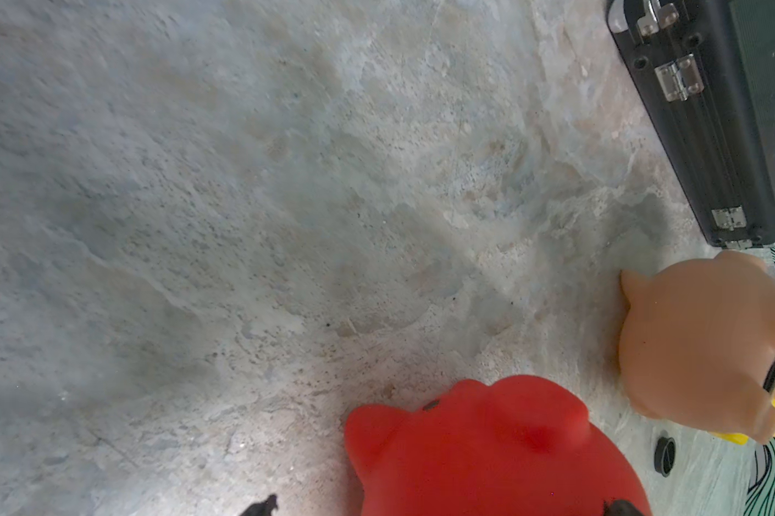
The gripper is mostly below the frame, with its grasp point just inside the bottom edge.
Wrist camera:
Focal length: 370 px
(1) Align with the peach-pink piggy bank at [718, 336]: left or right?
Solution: right
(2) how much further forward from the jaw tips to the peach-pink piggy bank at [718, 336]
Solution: 138 mm
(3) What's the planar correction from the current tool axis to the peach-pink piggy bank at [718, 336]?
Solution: 181 mm to the right and 33 mm down
